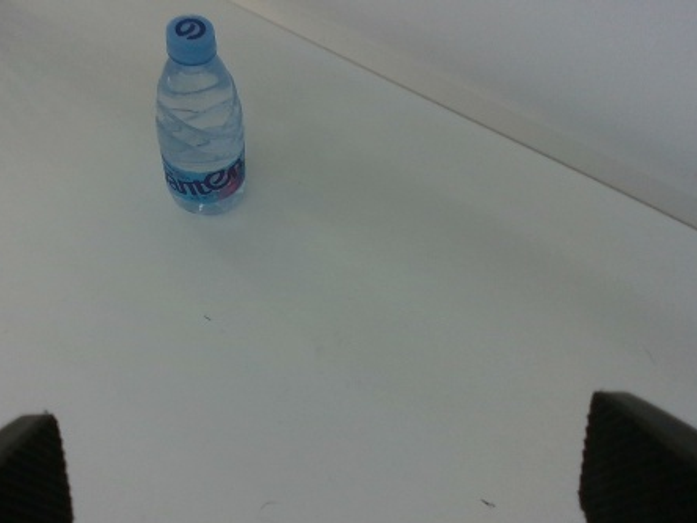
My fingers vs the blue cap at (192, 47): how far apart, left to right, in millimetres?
Compared with the fingertips, the blue cap at (192, 47) sits off to the side by 76 mm left.
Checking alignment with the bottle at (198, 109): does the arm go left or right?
To reach the bottle at (198, 109), the hand has to go left.
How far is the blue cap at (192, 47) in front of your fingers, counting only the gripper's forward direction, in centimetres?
In the gripper's forward direction, the gap from the tips to the blue cap at (192, 47) measures 38.9 cm.
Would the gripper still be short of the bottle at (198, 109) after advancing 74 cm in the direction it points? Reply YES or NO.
NO
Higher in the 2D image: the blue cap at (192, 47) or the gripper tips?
The blue cap at (192, 47) is higher in the 2D image.
